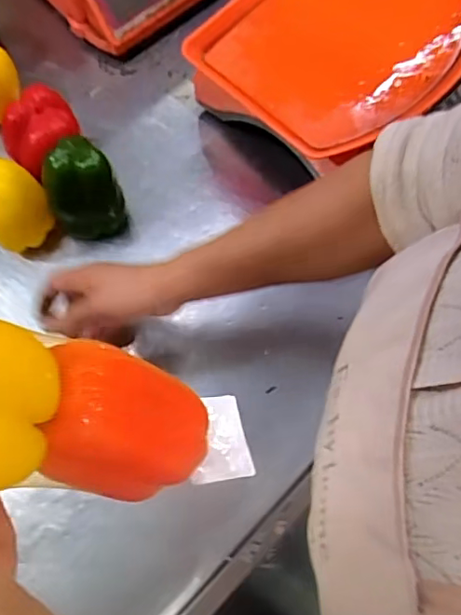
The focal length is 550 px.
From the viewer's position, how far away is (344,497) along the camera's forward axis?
27.8 centimetres

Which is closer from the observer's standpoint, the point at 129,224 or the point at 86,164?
the point at 86,164

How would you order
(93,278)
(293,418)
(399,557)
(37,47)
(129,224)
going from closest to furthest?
(399,557) < (93,278) < (293,418) < (129,224) < (37,47)

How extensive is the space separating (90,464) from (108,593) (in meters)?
0.33

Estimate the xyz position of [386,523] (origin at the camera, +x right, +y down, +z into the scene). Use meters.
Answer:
(0.070, 0.097, 0.242)

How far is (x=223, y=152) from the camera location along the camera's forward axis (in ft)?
2.22

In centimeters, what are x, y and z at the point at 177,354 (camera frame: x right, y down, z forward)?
(-5.7, 5.2, 59.7)

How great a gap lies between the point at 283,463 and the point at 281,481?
0.059ft

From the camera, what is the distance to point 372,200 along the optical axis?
42.2 cm

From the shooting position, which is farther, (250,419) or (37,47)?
(37,47)

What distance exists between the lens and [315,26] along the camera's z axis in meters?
0.61

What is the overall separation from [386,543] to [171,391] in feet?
0.44

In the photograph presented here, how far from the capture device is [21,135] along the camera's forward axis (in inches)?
23.14

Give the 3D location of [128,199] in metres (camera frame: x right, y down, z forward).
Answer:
(-0.115, -0.121, 0.644)

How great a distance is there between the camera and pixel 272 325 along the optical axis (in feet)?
1.98

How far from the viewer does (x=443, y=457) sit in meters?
0.23

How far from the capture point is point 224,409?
1.220ft

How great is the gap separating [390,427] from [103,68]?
2.056ft

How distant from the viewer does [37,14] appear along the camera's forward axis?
0.76 metres

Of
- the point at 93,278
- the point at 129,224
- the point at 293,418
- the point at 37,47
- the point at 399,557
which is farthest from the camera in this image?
the point at 37,47

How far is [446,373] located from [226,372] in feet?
1.18

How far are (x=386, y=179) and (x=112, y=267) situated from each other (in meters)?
0.25

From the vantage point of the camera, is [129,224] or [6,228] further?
[129,224]
